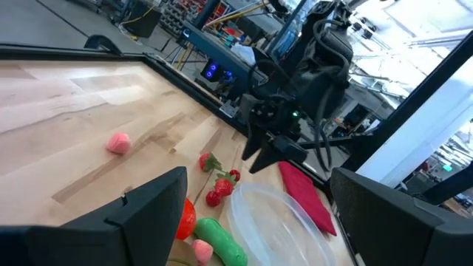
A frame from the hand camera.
Q: The pink ball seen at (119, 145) is the target. Which way does the green elongated toy vegetable have to move in the image to reach it, right or left?
A: left
Q: Does the pink ball appear to the left or to the right of the strawberry seen at (212, 198) in the frame?
A: left
Q: In the picture, does the path from the green elongated toy vegetable to the pink ball go down or up?
A: up
Q: For moving the strawberry seen at (212, 198) to the pink ball, state the direction in the image: up or down.
A: up
